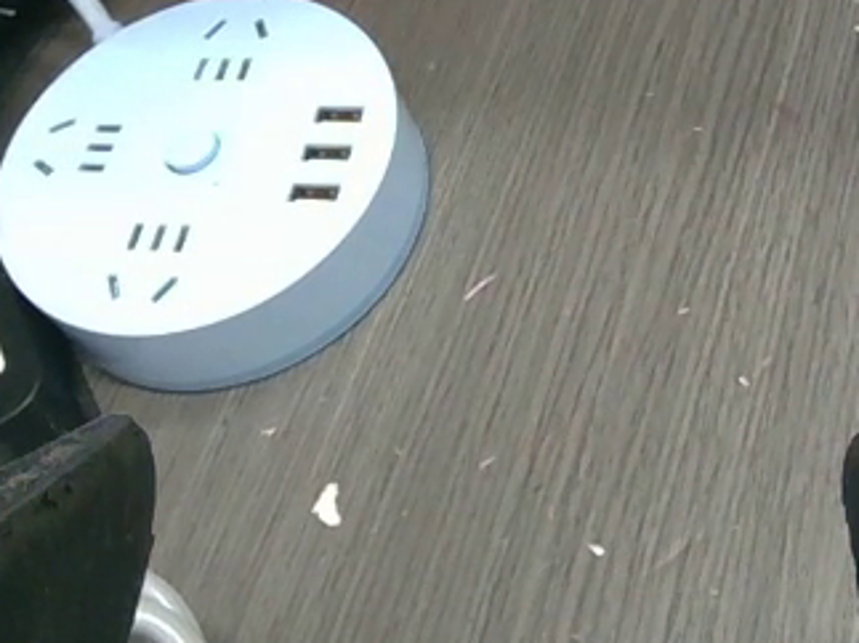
Q: width of the round white socket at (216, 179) more than 4 cm?
A: yes
Q: Say right or left: which way should the round white socket move to be centred horizontally in this photo?
A: right
